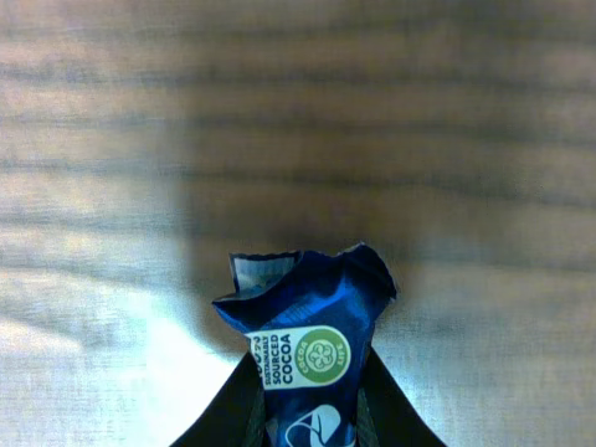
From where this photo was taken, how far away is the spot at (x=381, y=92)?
3.3 inches
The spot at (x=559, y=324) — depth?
3.7 inches
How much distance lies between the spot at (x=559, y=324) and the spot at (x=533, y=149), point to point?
1.7 inches
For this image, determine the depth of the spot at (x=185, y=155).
3.5 inches
